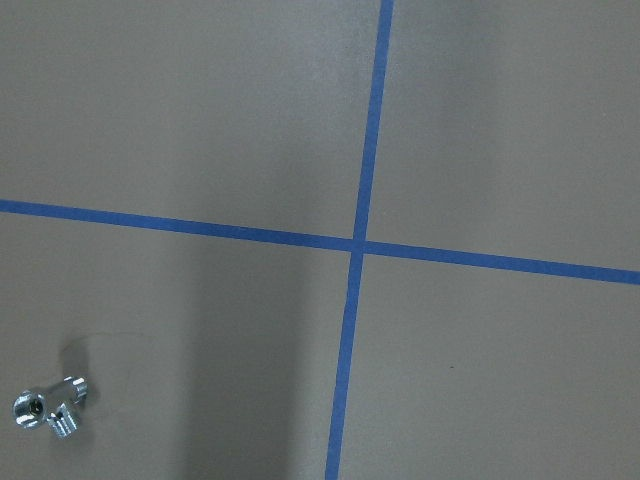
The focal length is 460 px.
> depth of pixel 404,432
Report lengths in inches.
That's 14.0 in.
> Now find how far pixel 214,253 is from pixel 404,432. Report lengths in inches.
Somewhere around 8.0 in.
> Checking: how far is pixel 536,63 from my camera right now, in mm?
Its depth is about 363 mm.
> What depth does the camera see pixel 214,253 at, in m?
Pixel 214,253 sits about 0.370 m away.
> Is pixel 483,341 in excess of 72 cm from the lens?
No
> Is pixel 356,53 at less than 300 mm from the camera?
No
